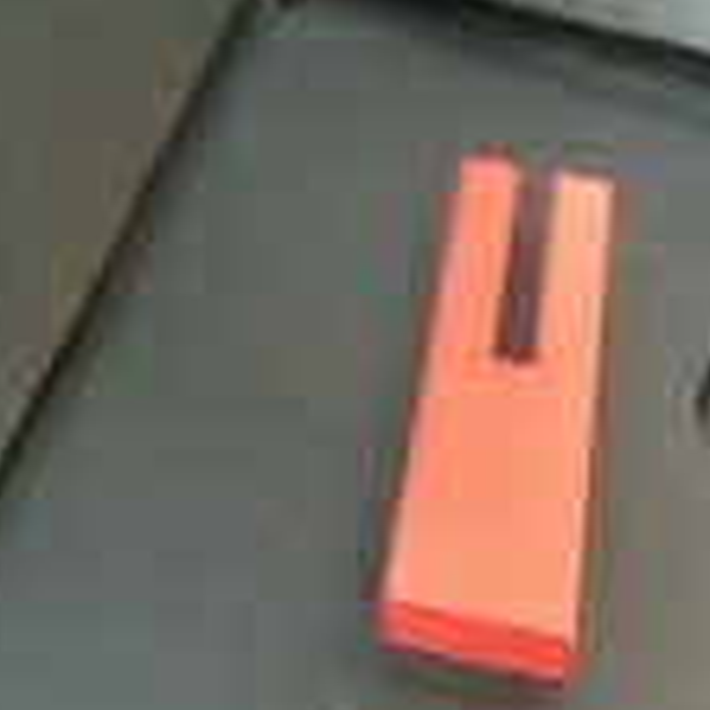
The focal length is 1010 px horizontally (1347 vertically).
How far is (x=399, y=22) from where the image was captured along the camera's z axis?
1.039 ft

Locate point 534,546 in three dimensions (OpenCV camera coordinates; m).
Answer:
(0.038, 0.030, 0.208)

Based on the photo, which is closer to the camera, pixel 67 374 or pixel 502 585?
pixel 502 585

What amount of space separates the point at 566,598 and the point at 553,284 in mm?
64

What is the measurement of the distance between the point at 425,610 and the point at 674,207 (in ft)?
0.408

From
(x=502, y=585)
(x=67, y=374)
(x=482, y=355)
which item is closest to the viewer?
(x=502, y=585)

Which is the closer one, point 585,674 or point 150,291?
point 585,674

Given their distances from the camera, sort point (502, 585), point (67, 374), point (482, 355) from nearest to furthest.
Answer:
1. point (502, 585)
2. point (482, 355)
3. point (67, 374)

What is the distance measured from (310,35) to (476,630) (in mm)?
165

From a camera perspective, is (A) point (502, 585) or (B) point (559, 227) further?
(B) point (559, 227)

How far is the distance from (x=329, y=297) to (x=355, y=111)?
0.179ft

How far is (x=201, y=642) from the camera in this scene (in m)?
0.218

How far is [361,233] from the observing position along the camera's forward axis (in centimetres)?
27.4

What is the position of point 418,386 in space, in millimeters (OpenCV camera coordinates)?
(16, 6, 248)

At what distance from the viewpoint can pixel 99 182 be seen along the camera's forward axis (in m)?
0.264

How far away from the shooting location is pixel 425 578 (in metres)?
0.205

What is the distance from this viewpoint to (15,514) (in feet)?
0.774

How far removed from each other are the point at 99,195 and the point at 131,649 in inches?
3.61

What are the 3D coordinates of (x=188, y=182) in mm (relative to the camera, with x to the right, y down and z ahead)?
(-46, -36, 285)

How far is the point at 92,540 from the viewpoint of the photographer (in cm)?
23.1

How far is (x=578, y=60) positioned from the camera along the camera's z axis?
30.6 centimetres

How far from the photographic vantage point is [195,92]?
11.90 inches

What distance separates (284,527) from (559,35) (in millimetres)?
151
